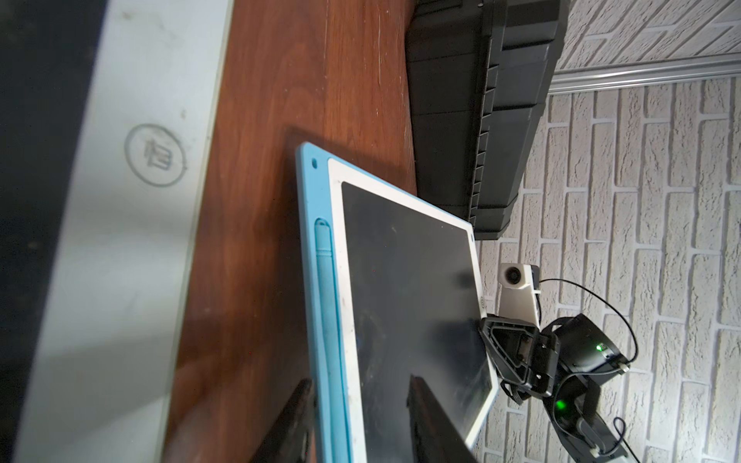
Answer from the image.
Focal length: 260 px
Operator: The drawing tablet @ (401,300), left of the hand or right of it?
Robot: right
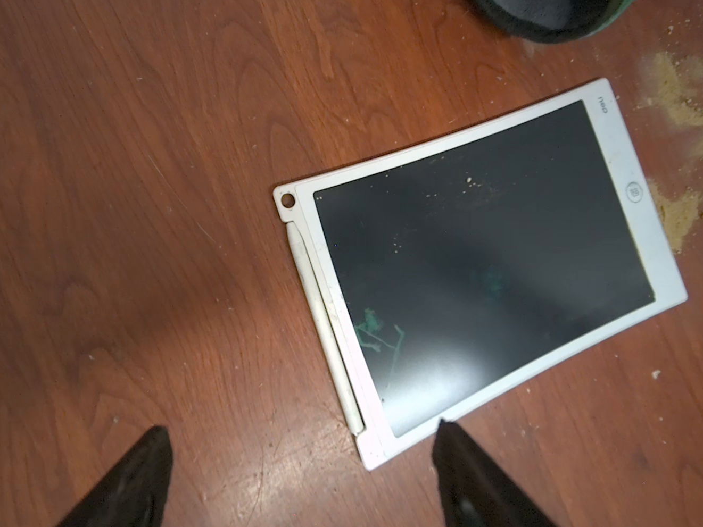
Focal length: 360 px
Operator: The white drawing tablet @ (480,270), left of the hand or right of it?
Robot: right
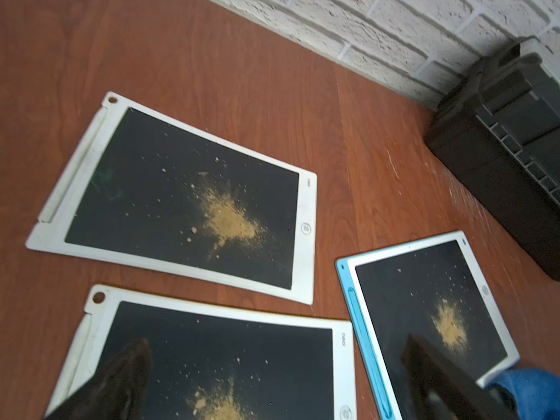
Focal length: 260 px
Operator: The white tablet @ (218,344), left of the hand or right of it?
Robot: left
